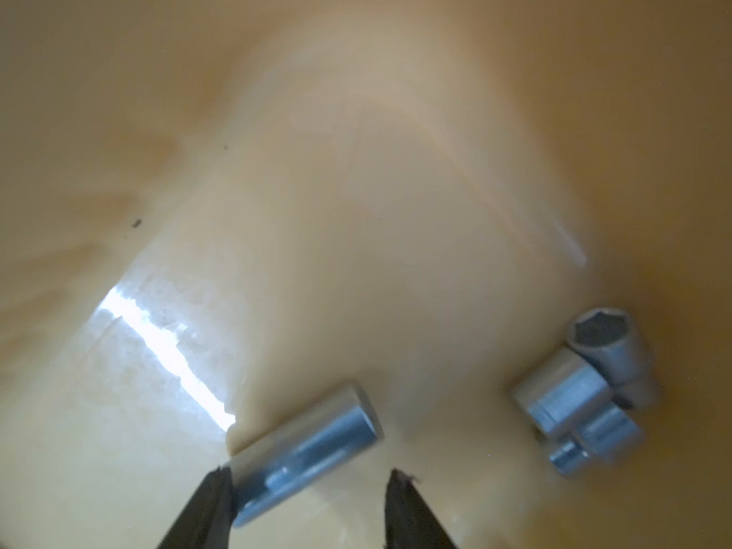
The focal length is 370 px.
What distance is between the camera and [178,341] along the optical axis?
9.7 cm

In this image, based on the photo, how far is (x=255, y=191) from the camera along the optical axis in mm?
91

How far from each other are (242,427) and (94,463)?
0.158 feet

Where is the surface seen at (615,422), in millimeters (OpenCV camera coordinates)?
(65, 37, 112)

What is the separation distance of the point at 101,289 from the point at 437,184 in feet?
0.304

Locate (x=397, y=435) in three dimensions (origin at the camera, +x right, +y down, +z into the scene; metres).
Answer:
(0.009, 0.046, 0.116)

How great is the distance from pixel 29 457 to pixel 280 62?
0.129 meters

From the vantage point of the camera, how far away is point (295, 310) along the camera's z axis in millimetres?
101

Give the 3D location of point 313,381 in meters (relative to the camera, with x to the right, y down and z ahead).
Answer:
(-0.016, 0.029, 0.107)

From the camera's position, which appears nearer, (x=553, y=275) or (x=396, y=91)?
(x=396, y=91)

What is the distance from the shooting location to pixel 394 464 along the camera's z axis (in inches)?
4.65

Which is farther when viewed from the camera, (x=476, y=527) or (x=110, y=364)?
(x=476, y=527)

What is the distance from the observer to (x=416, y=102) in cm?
9.4

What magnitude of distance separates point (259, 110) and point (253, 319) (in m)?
0.050

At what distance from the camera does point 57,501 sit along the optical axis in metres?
0.102

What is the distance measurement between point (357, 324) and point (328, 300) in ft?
0.035

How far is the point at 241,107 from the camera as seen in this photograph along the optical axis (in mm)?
84

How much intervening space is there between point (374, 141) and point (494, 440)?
91 millimetres

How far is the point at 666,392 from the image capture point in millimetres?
118

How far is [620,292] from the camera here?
0.381ft

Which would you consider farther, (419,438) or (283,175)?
(419,438)
